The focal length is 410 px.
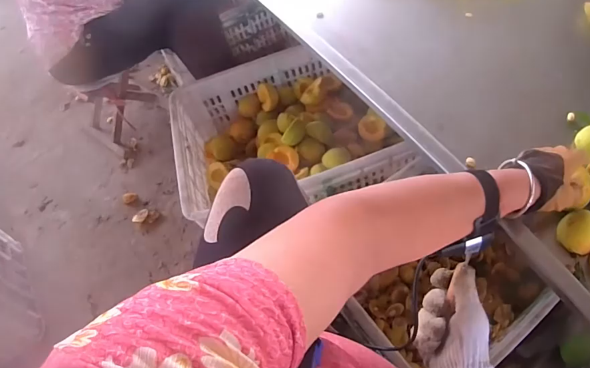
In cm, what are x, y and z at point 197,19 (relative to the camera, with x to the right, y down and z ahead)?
(-25.5, -41.6, 97.2)

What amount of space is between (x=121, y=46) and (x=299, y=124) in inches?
19.03

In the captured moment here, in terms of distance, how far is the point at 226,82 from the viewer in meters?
0.946

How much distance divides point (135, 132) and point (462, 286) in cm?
103.5

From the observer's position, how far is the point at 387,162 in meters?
0.770

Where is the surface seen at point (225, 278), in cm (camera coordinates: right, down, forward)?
(-4.0, 5.5, 22.8)

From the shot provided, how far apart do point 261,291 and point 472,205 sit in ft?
0.835

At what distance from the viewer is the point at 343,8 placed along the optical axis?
79.9 cm

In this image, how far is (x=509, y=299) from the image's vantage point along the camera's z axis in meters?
0.712

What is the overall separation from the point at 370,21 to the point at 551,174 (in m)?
0.499

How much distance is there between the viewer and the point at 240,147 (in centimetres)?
99.2

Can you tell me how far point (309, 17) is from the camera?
2.557 ft

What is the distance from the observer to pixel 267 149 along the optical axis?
0.844 meters

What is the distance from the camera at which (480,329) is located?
0.395m

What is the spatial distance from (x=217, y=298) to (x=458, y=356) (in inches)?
12.21

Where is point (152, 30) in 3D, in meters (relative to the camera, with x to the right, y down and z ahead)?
(-0.351, -0.364, 0.902)

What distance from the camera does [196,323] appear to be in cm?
18.7
